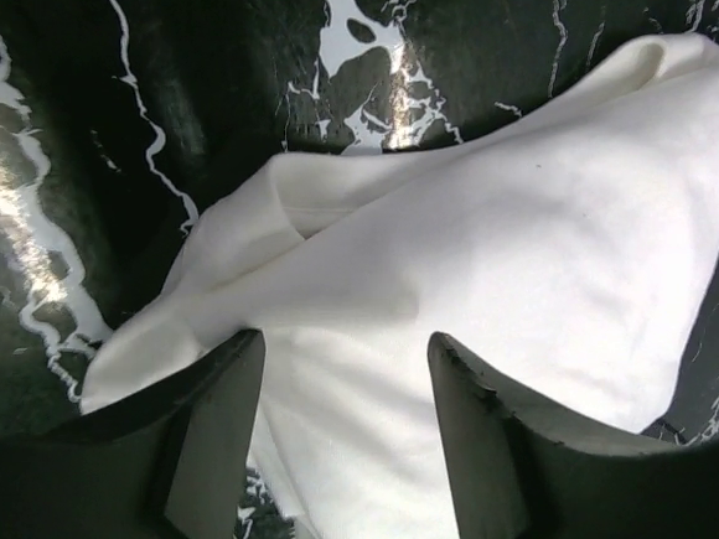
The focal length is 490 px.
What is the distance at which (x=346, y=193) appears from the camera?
15.5 cm

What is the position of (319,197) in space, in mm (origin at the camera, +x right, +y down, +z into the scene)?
(-13, -23, 153)

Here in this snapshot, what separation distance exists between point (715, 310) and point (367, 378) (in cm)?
29.8

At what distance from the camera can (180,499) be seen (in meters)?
0.08

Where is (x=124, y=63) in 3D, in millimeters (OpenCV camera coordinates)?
(-58, -51, 118)

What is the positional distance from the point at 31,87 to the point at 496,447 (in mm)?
128

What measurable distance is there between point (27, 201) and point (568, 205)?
0.547ft

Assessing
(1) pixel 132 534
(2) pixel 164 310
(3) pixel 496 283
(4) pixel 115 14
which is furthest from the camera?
(3) pixel 496 283

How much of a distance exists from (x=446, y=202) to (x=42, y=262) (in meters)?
0.12

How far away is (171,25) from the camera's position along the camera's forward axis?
4.68 inches

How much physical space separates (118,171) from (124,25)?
0.119 feet

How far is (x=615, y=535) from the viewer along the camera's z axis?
0.05 meters

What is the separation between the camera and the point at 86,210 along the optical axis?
131 mm

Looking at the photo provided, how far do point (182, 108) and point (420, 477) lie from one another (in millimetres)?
154

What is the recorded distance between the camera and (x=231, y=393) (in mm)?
107

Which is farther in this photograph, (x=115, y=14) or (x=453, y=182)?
(x=453, y=182)

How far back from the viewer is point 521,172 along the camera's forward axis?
16.4 centimetres

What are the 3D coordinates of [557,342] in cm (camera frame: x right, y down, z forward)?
(7.8, 2.9, 19.0)

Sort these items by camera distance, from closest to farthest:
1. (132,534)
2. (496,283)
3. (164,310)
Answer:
(132,534) < (164,310) < (496,283)

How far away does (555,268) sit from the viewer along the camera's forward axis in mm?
174

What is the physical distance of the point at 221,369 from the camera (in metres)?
0.10

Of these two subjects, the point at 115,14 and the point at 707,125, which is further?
the point at 707,125

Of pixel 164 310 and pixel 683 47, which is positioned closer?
pixel 164 310
